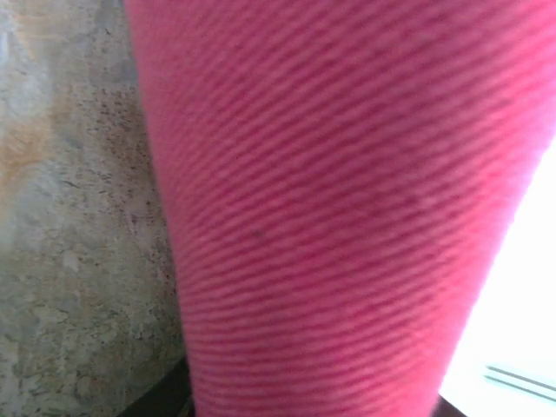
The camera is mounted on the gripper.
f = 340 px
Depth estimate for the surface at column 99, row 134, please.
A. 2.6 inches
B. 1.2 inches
A. 2.6 inches
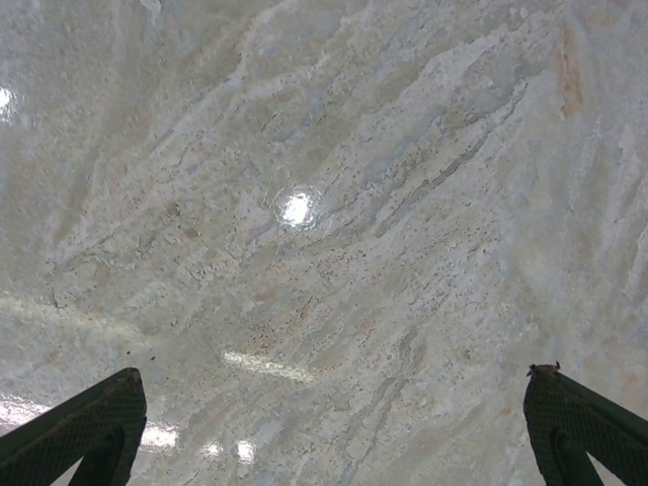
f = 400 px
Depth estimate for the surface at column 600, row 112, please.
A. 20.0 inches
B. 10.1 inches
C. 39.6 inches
B. 10.1 inches
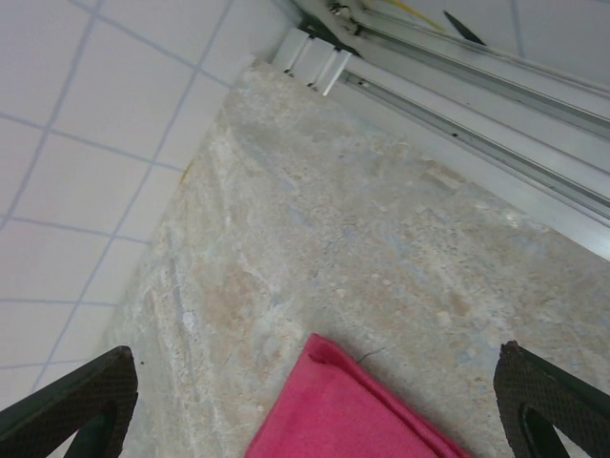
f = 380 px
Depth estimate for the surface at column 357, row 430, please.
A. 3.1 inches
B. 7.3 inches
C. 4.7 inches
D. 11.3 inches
B. 7.3 inches
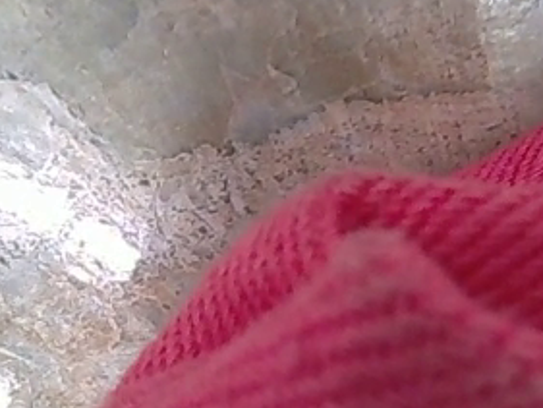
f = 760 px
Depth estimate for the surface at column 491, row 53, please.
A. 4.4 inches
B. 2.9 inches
B. 2.9 inches
